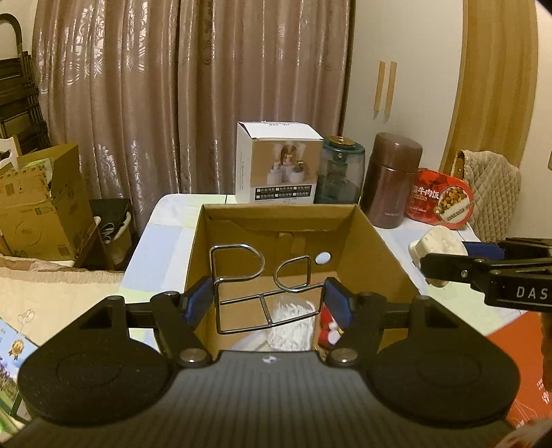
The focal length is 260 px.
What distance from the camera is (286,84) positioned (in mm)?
1200

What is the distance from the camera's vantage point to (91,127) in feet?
3.833

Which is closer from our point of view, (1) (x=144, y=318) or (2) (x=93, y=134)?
(1) (x=144, y=318)

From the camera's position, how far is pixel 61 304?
556 mm

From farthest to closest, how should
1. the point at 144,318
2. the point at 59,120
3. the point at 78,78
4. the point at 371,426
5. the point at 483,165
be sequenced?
the point at 59,120 > the point at 78,78 > the point at 483,165 > the point at 144,318 > the point at 371,426

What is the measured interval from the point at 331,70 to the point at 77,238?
146.1 cm

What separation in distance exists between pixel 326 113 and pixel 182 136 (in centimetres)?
79.5

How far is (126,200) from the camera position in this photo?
1.400 meters

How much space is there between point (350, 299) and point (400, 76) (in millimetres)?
966

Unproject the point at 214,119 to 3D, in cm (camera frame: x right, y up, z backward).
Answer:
(-28.4, 51.6, -124.5)

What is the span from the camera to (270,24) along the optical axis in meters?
1.027

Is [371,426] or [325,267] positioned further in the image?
[325,267]

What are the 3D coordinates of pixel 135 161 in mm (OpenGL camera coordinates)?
(-775, 334, -1325)

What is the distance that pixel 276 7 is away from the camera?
3.205 feet

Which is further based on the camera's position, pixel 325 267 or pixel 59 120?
pixel 59 120

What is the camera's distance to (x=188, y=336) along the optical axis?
6.8 centimetres

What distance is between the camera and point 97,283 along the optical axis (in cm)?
65.6

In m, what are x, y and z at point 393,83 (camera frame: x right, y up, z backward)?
(0.473, 0.515, -0.804)

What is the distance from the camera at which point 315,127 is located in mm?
1414

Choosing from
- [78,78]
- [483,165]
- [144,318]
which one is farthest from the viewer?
[78,78]

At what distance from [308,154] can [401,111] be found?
0.606 metres

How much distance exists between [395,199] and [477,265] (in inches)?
16.03

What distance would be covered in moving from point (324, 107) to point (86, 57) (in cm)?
139.9
